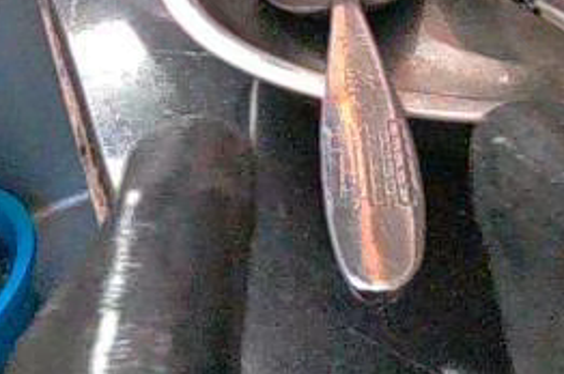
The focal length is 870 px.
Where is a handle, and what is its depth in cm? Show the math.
Pixel: (369, 168)
Edge pixels: (322, 151), (412, 141)
Apparent size = √((412 - 322)² + (151 - 141)²) = 91 px
Actual size ≈ 1.4 cm
Depth = focal length · actual size / apparent size = 870 · 1.4 / 91 = 13.4 cm
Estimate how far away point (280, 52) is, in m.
0.197
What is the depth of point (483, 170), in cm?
9.6
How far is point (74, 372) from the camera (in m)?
0.061
